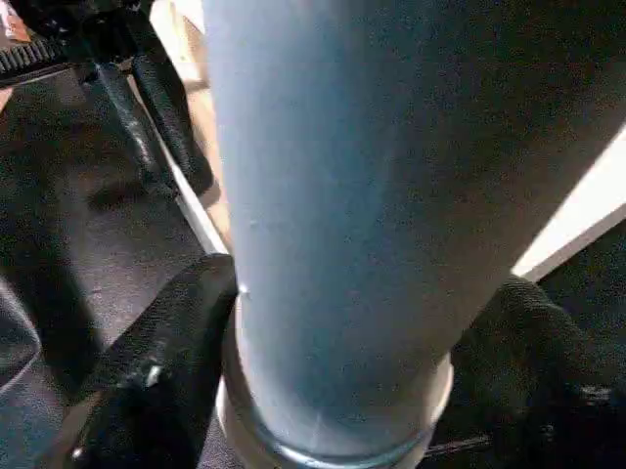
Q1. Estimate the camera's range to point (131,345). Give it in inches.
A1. About 2.6 inches.

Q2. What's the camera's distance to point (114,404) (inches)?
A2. About 2.2 inches.

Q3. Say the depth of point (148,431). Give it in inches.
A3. About 2.4 inches.

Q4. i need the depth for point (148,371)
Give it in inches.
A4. About 2.4 inches.

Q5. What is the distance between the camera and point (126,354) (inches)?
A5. About 2.5 inches.

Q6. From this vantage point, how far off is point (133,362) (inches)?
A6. About 2.4 inches.

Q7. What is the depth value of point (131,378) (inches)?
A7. About 2.3 inches.

